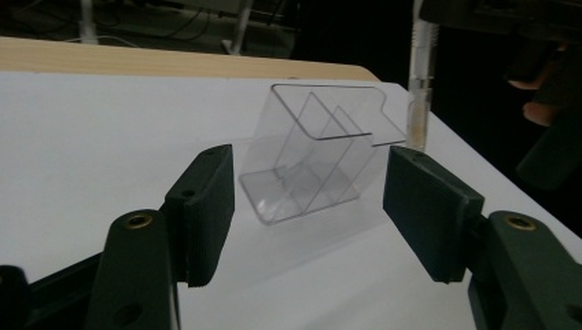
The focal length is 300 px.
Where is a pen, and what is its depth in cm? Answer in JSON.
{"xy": [420, 90], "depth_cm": 15.4}
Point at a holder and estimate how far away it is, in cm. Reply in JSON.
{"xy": [312, 154], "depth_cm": 20.2}
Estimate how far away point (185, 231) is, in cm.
7.0
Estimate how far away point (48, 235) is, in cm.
19.0
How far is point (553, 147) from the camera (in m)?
0.175
